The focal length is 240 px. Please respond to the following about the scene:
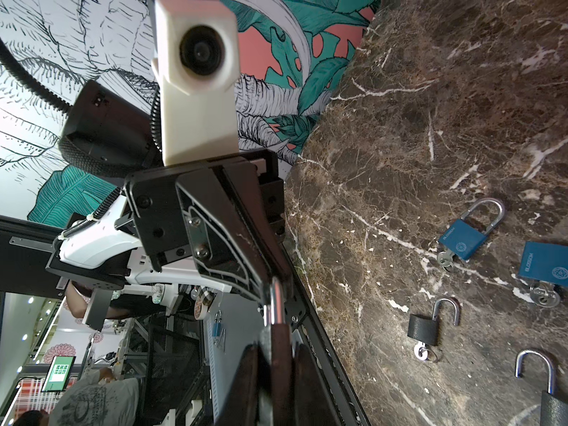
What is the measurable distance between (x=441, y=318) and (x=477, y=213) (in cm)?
13.0

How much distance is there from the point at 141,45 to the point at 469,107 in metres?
0.623

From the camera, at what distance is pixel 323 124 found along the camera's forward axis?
0.644m

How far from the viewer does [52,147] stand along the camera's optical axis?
544mm

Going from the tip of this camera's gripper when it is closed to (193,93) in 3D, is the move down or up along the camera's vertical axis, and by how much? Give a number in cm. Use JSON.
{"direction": "up", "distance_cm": 10.7}

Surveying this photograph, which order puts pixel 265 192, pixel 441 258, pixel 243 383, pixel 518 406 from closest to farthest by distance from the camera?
pixel 243 383 < pixel 265 192 < pixel 518 406 < pixel 441 258

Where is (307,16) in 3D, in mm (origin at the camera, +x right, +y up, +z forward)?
(57, 447, 600)

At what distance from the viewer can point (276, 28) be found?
58.9 cm

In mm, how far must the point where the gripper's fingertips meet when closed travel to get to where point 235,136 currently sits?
122

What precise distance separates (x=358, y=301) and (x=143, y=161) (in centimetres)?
36.8

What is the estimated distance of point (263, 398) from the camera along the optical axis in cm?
7.4

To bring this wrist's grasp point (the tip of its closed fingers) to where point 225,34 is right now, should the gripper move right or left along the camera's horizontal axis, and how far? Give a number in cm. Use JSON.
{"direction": "left", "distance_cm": 2.1}

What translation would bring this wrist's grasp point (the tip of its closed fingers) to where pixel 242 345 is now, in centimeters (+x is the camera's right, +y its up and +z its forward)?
(-11.3, -29.7, 56.3)

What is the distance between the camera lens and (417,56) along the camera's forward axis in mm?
454

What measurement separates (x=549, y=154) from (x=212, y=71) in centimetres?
35.4

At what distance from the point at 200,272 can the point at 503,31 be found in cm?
48.5

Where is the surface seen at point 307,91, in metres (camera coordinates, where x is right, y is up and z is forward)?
(0.063, 0.318, 0.684)

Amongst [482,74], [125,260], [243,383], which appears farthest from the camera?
[125,260]

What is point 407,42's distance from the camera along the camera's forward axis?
19.08 inches

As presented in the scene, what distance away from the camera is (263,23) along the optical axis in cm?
57.4

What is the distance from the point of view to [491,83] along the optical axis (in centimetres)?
33.9

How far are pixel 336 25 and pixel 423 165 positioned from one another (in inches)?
18.15

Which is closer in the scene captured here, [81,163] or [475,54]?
[81,163]

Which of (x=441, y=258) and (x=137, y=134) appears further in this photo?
(x=441, y=258)

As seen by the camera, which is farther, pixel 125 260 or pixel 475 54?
pixel 125 260

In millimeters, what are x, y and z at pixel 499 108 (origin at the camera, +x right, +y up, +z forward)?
(274, 125, 322)

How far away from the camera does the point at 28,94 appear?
0.487 meters
